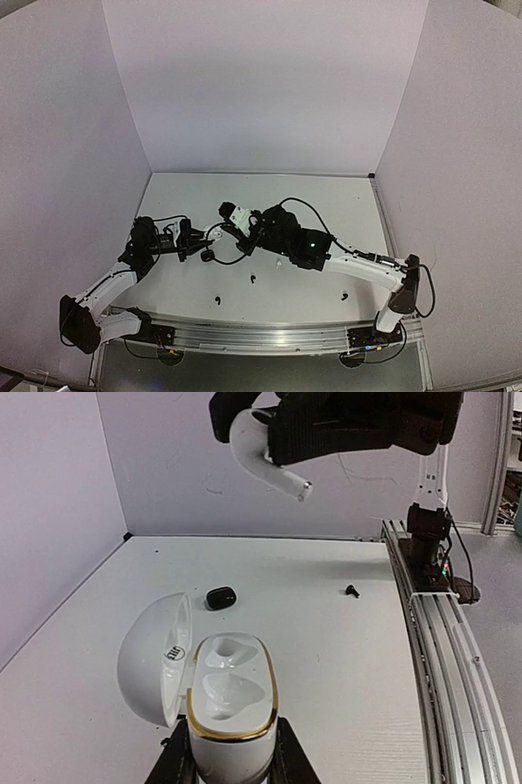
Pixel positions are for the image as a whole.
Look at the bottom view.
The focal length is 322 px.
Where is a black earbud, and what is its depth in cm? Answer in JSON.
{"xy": [351, 590], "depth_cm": 58.4}
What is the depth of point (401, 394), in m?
0.107
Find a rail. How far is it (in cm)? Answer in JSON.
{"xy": [442, 630], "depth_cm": 44.8}
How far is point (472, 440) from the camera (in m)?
0.596
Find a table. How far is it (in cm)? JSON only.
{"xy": [347, 658], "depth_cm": 45.0}
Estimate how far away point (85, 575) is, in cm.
77.8
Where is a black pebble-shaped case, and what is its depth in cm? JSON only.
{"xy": [220, 597], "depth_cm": 59.3}
